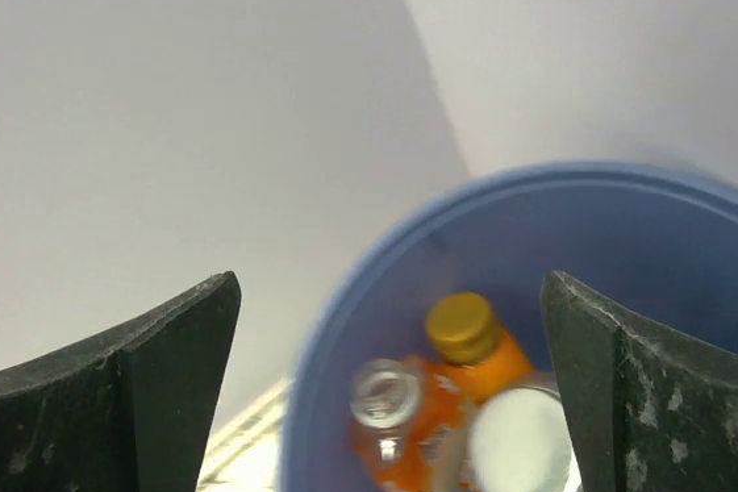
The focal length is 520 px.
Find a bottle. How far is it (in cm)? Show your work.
Pixel: (472, 353)
Edges: (444, 363), (501, 326)
Span in pixels = √((501 − 444)² + (363 − 326)²) = 68 px
Physical span ≈ 3.8 cm
Depth = focal length × physical span ÷ span in pixels = 520 × 3.8 ÷ 68 = 29.1 cm
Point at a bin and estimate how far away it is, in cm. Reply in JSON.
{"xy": [601, 228], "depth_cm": 25.8}
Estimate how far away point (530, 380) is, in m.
0.23
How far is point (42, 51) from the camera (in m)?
0.27
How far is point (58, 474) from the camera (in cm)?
7.3
